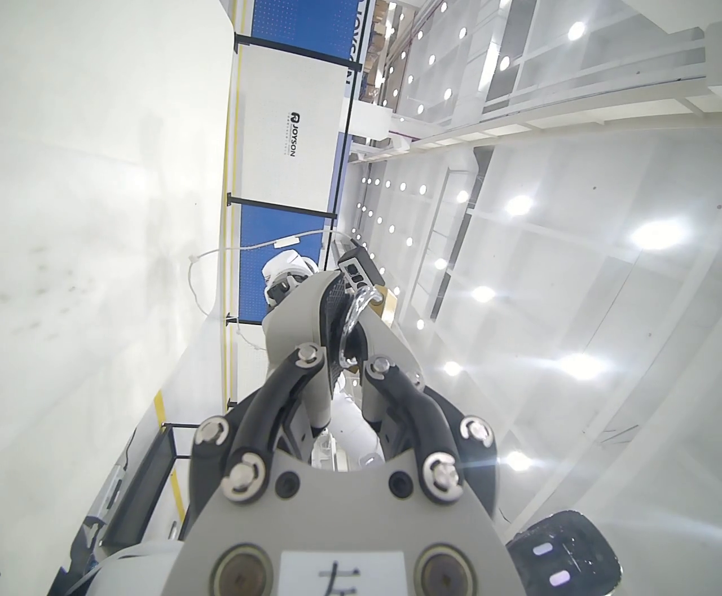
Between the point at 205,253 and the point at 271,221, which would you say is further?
the point at 271,221

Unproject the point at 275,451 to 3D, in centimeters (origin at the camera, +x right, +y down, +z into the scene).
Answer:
(-1.9, 3.9, 6.8)

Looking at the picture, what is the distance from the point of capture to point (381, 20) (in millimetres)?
5469

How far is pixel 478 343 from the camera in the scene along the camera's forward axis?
14.919 ft

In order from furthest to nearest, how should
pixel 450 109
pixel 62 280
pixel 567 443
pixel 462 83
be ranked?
pixel 450 109 → pixel 462 83 → pixel 567 443 → pixel 62 280

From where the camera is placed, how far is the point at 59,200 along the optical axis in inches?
7.20

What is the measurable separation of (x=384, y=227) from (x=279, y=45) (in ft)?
18.02

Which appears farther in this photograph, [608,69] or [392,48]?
[392,48]

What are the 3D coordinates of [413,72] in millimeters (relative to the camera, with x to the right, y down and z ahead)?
(1403, -5095, 5859)

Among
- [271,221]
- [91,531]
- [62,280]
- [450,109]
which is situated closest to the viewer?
[62,280]

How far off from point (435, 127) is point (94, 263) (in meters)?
6.36

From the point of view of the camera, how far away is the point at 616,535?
8.769 feet

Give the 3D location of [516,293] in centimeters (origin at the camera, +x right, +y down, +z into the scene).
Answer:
(252.2, -7.0, 405.4)

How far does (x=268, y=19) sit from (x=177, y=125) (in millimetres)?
2579

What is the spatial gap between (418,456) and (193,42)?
1.653ft

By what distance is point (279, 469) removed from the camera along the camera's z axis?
0.06m

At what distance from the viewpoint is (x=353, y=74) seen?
222.9cm

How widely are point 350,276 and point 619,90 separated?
4.39 m

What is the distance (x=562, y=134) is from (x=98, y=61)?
16.546 feet

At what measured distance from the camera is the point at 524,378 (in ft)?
12.77

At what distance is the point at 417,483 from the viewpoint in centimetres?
6.1

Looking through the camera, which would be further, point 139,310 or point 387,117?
point 387,117

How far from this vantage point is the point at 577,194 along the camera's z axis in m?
3.37
